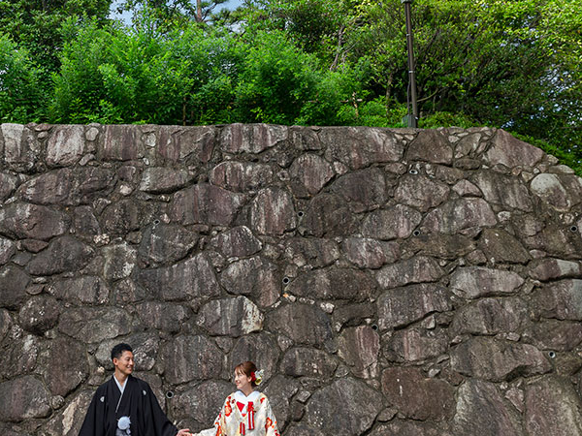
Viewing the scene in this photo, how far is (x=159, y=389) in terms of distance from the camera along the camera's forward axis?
566 cm

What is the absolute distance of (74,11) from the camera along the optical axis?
14390mm

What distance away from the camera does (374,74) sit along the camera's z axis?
15161mm

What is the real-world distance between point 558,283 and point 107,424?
12.8 feet

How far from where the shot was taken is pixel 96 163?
614 centimetres

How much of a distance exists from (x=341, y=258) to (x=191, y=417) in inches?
72.1

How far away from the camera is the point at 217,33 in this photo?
8.25 m

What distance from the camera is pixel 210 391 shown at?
5.69 meters

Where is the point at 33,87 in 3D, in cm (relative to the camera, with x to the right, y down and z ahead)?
(-278, -141, 735)

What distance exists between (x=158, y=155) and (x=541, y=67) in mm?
11989

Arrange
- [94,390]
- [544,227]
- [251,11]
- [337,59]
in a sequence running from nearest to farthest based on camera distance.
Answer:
[94,390] → [544,227] → [337,59] → [251,11]

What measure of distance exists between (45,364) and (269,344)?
1820 millimetres

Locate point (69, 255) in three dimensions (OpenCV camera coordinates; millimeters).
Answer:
(-1882, 321, 5872)

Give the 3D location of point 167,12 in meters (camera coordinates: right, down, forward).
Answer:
(-2.90, -4.84, 16.32)

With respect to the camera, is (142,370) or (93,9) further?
(93,9)

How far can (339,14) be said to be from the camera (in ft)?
53.5

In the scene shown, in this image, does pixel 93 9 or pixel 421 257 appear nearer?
pixel 421 257

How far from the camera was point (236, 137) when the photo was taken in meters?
6.42

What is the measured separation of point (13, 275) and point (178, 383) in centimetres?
165

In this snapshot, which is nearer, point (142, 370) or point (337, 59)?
point (142, 370)

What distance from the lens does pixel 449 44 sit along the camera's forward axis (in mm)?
15483

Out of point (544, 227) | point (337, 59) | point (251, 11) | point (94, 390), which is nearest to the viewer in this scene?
point (94, 390)

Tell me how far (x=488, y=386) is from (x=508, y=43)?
11.6 meters
